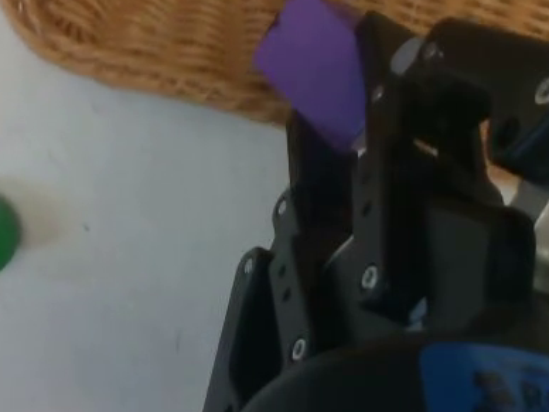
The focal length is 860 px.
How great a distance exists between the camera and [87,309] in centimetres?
45.7

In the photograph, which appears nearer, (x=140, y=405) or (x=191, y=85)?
(x=191, y=85)

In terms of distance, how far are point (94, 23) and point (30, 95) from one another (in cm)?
9.1

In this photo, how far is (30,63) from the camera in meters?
0.379

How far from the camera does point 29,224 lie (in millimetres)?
428

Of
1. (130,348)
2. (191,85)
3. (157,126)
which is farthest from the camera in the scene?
(130,348)

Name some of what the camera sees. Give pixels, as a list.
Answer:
- purple triangular block [314, 67]

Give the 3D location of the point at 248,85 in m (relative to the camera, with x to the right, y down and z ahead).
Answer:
(-0.010, -0.044, 0.312)

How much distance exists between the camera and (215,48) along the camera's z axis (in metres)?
0.320

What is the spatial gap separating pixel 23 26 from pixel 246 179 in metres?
0.139

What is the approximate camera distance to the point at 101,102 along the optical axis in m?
0.387

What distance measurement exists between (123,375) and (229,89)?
0.233 m

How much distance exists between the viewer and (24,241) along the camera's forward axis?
434 millimetres

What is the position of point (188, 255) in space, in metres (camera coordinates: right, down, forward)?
(-0.043, 0.025, 0.432)

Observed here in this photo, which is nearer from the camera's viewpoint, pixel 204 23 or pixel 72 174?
pixel 204 23

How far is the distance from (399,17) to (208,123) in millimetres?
98

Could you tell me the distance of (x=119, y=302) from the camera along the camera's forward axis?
453 millimetres

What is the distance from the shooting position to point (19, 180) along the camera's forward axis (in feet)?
1.358
